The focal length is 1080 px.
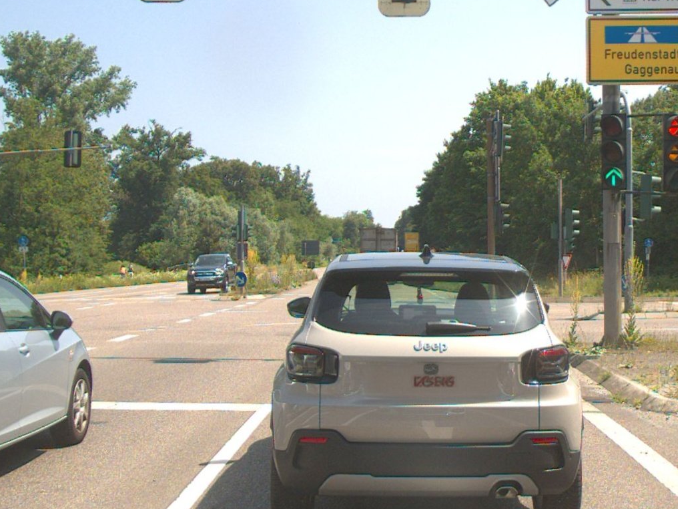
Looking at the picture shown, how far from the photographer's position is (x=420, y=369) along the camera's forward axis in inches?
219

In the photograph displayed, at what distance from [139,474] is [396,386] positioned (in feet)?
9.22

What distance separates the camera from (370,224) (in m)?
75.5

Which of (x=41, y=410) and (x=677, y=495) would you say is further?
(x=41, y=410)

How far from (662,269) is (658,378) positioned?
46.6 m

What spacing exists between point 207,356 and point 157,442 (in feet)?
26.2

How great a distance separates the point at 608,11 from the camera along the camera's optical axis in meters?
16.3

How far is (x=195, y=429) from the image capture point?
9685mm

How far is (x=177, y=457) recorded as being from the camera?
8396mm

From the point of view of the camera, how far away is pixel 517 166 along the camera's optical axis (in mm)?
70108

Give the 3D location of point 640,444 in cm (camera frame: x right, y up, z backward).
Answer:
(253, -152, -886)

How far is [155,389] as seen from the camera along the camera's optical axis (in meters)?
12.6

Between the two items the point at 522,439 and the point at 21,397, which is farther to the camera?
the point at 21,397

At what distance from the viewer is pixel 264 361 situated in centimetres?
1620

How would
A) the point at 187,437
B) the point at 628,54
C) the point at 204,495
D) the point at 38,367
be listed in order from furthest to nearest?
the point at 628,54
the point at 187,437
the point at 38,367
the point at 204,495

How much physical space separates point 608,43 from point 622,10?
1.74 feet

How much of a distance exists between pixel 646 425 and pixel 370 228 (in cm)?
6572

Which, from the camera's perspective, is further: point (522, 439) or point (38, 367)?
point (38, 367)

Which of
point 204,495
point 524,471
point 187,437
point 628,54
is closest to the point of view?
point 524,471

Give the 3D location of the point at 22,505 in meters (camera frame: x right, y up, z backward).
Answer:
(-1.93, -1.46, -6.78)

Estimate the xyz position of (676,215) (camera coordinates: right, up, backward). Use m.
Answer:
(18.08, 2.00, -56.48)

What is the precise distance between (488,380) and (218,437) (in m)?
4.10

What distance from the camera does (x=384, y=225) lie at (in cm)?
7536
